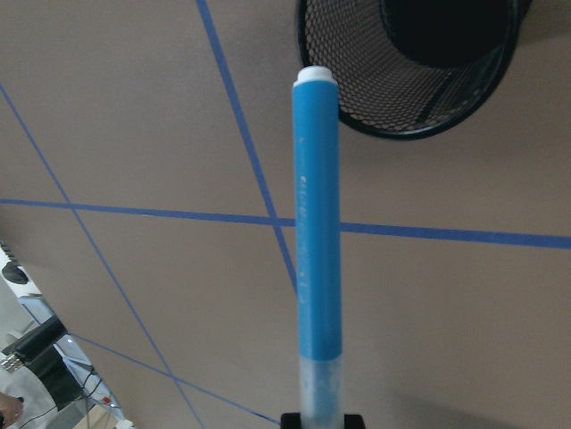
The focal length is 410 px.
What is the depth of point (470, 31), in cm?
23.5
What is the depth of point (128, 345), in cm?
87.1
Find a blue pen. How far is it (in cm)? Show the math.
Pixel: (316, 93)
Endpoints: (296, 248), (339, 247)
Span in the image = √((339 − 296)² + (248 − 247)²) = 43 px
True span ≈ 1.4 cm
Depth = focal length × true span ÷ span in the image = 410 × 1.4 ÷ 43 = 13.3 cm
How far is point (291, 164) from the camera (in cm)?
36.5
